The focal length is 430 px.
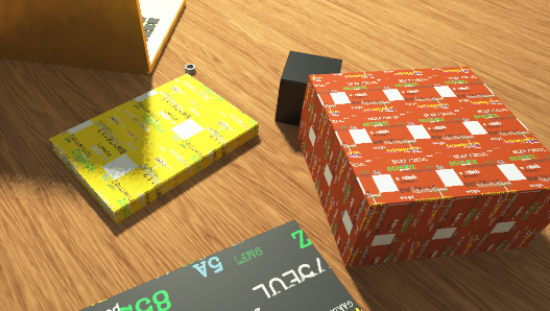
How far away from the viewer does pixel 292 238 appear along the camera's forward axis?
0.349 m

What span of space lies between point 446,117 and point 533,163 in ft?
0.235

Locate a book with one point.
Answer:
(151,144)

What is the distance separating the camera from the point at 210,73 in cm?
54.1

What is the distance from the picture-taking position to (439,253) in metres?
0.379

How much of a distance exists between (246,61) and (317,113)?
204 millimetres

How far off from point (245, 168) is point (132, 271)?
0.148 m

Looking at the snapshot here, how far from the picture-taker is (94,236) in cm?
35.8

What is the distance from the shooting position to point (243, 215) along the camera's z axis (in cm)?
39.2

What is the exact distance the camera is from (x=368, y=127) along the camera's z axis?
1.209 ft

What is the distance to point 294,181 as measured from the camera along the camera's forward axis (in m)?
0.428

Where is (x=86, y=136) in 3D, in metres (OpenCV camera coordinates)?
(-0.189, -0.019, 0.418)

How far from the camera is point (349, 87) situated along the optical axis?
1.335ft

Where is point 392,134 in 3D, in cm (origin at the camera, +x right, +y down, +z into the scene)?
(9.5, -1.8, 36.6)

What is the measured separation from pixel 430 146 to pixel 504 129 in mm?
74
